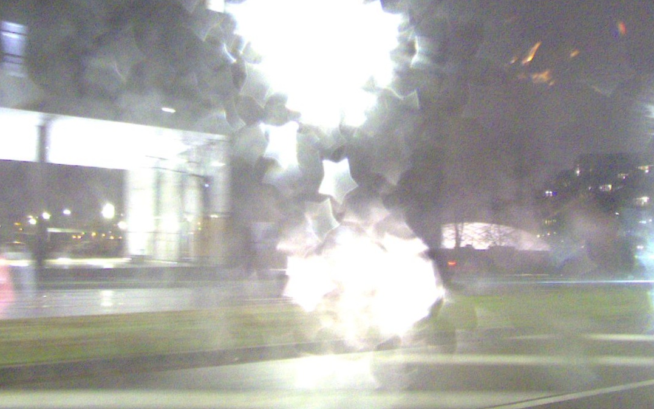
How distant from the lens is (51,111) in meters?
27.2

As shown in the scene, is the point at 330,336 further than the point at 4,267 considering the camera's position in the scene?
No

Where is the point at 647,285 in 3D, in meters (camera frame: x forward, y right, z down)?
(20.52, 10.42, 2.59)

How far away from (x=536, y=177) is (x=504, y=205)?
9.79 feet

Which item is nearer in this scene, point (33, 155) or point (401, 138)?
point (33, 155)

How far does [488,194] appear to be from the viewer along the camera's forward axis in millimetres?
35699

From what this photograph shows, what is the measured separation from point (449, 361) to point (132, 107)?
2484 centimetres

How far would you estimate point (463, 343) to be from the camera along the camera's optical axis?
29.8ft

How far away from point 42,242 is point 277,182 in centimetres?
1291

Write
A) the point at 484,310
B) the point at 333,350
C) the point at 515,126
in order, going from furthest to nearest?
the point at 515,126
the point at 484,310
the point at 333,350

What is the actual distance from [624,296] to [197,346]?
43.7 ft

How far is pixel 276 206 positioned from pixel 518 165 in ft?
45.8

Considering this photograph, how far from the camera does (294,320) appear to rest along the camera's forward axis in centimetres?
941

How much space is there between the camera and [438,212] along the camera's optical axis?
1628 inches

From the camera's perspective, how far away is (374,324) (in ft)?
30.3

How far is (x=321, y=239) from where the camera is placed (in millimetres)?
35527

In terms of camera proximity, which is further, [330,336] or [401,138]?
[401,138]

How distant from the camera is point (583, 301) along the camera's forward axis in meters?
14.5

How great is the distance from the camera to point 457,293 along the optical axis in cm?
1529

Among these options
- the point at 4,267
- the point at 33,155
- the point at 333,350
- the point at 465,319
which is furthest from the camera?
the point at 33,155

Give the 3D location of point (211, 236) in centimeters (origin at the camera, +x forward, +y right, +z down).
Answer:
(851, -167, 44)

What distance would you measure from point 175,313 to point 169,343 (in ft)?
9.86

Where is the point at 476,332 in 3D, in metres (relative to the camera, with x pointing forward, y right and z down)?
(9.78, 2.39, 1.99)
